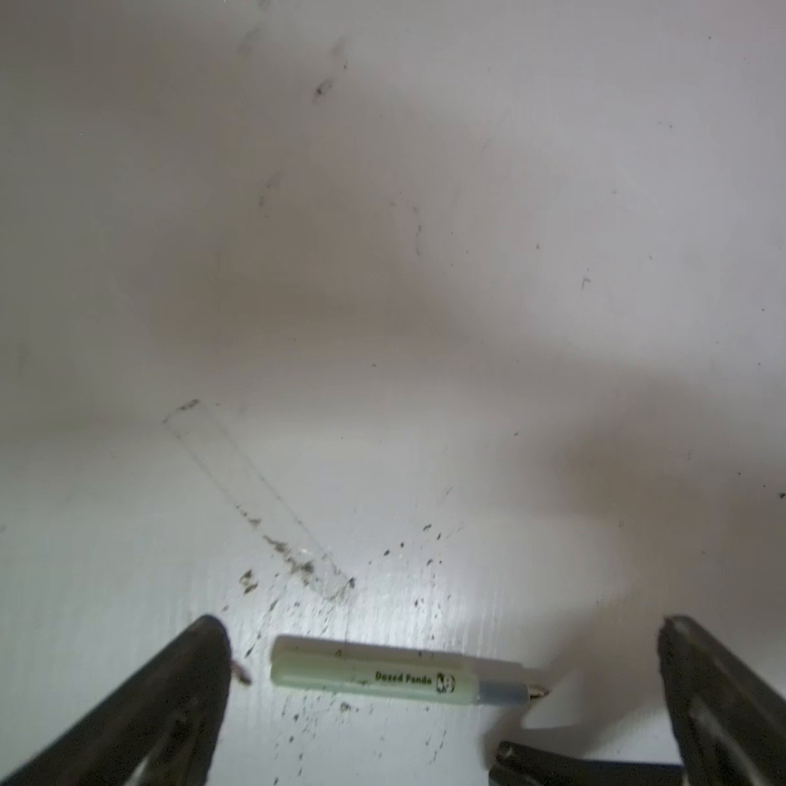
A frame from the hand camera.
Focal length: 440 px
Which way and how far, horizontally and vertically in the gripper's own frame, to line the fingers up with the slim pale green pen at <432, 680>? Left: 0.6 cm, down: 9.3 cm.
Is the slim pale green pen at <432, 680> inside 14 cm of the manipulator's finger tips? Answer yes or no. Yes.
